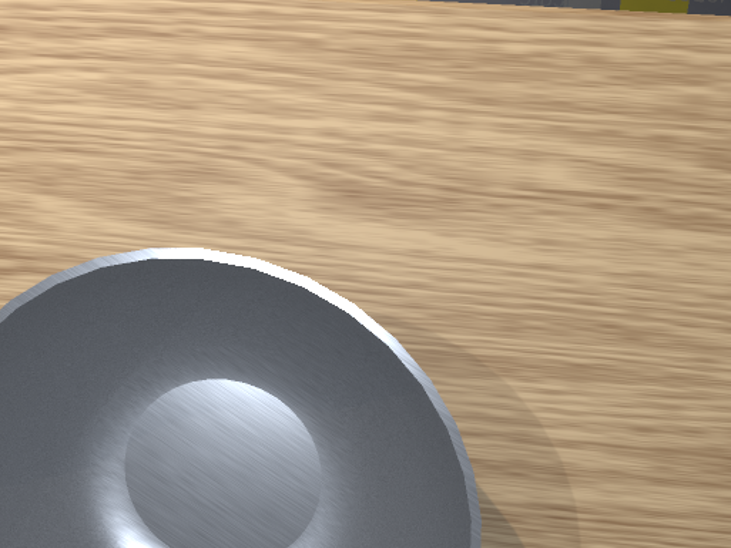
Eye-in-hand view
Question: I want to know how far point 295,430 is from the camera.
[1] 26.8cm
[2] 16.9cm
[3] 67.7cm
[4] 42.6cm
Answer: [1]

Question: How far back from the lens is the bowl at 198,460?
[1] 48.4cm
[2] 27.2cm
[3] 153.0cm
[4] 86.1cm
Answer: [2]

Question: How long would a straight line from point 493,241 to the bowl at 198,460 be?
[1] 2.6cm
[2] 13.1cm
[3] 7.7cm
[4] 4.5cm
Answer: [2]

Question: depth of point 493,241
[1] 14.8cm
[2] 4.9cm
[3] 8.6cm
[4] 25.7cm
Answer: [4]

Question: What's the straight distance from point 666,197 over to point 295,430?
[1] 7.9cm
[2] 14.8cm
Answer: [2]

Question: Along the viewing direction, how far away is point 666,197?
[1] 12.2cm
[2] 2.9cm
[3] 5.9cm
[4] 25.2cm
Answer: [4]

Question: What's the distance from my viewpoint to point 171,187?
[1] 17.9cm
[2] 54.9cm
[3] 37.8cm
[4] 26.0cm
Answer: [4]

Question: Checking: how far is point 171,187 from point 220,54?
[1] 4.7cm
[2] 6.9cm
Answer: [1]

